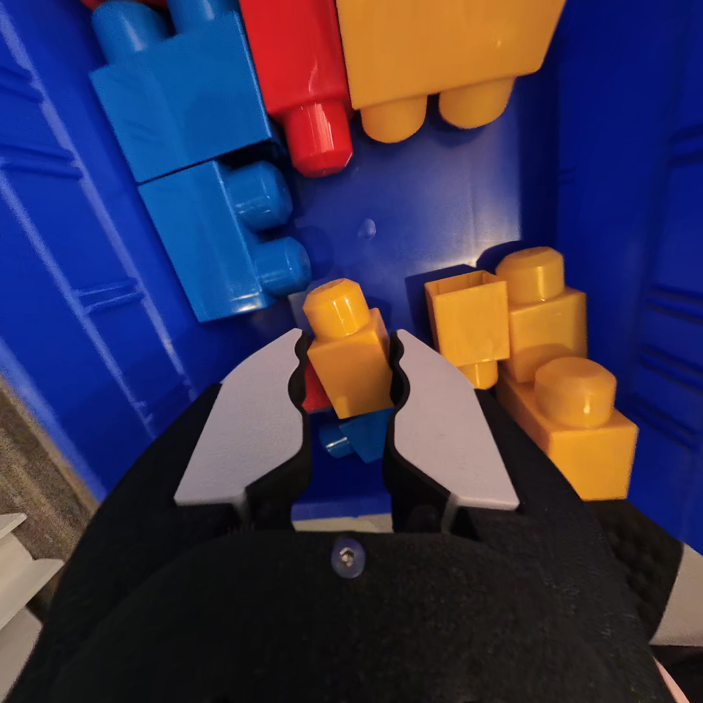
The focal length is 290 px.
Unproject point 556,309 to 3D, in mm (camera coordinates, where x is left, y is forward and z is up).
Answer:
(-89, 128, 18)

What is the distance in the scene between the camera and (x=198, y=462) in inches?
2.71

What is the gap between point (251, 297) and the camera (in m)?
0.140

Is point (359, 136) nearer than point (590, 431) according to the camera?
No

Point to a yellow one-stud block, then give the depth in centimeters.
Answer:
(348, 361), 12.5 centimeters

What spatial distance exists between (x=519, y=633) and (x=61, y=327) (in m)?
0.141

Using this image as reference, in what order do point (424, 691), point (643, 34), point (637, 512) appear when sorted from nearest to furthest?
point (424, 691) < point (643, 34) < point (637, 512)

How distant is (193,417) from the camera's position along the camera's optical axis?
0.081 m

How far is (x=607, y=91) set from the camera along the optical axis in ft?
0.339

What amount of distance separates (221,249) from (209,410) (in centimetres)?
8.3

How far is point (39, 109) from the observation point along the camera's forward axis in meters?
0.100

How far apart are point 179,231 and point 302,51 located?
8.4 cm

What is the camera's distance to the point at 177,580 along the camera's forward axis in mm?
46

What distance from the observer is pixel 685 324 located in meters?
0.096

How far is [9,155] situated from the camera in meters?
0.090

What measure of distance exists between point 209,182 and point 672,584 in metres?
0.379

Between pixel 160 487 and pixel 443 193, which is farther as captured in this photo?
pixel 443 193

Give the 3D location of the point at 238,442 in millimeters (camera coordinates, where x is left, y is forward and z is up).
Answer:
(28, 74, -23)

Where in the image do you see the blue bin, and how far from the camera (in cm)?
[616,190], 10.8 cm
